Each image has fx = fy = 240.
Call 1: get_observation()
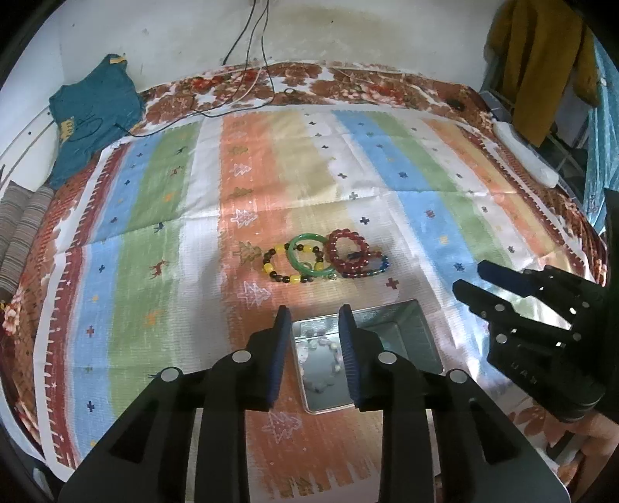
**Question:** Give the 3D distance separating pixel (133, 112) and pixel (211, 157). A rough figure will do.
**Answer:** Around 503 millimetres.

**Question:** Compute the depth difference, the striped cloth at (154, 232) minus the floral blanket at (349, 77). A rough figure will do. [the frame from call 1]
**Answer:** Around -412 millimetres.

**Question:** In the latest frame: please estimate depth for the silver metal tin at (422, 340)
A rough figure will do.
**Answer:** Around 228 millimetres.

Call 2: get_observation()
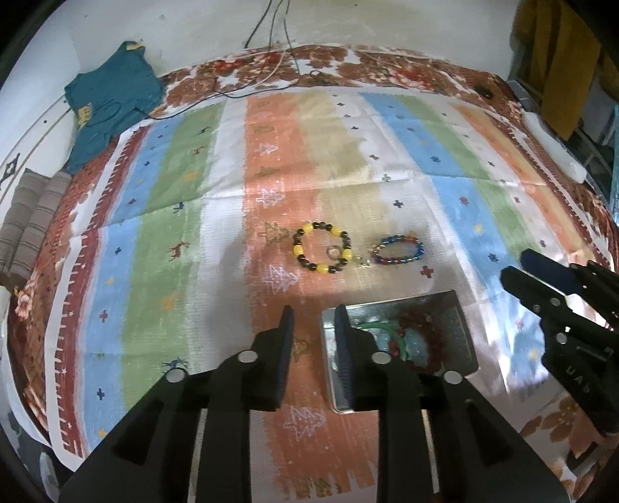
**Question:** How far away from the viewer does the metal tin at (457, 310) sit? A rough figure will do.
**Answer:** Around 203 millimetres.

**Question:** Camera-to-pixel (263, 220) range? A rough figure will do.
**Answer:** Around 325 millimetres.

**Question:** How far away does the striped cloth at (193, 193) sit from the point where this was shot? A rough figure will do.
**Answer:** Around 349 millimetres.

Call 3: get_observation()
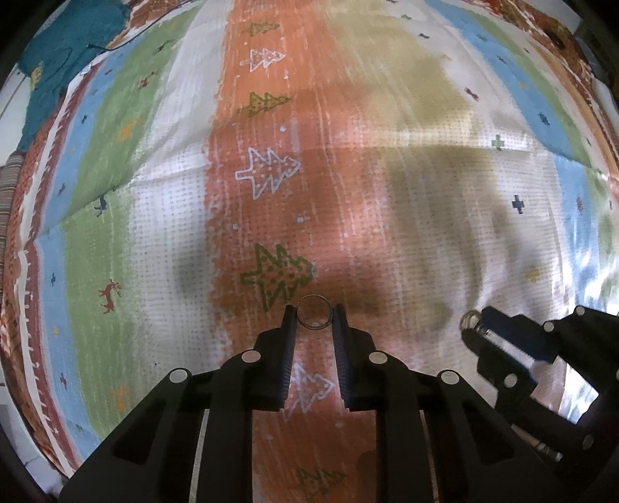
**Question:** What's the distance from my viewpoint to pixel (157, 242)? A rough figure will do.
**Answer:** Around 136 millimetres.

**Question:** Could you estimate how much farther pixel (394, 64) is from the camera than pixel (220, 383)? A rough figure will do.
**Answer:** Around 96 millimetres.

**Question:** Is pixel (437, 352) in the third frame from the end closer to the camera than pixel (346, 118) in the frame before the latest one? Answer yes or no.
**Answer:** Yes.

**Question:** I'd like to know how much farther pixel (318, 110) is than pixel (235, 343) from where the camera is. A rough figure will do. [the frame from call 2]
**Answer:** Around 254 millimetres.

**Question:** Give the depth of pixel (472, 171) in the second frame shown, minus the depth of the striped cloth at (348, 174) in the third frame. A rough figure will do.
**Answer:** 264 millimetres.

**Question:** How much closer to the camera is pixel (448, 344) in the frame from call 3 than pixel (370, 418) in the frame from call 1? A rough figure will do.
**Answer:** 85 millimetres.

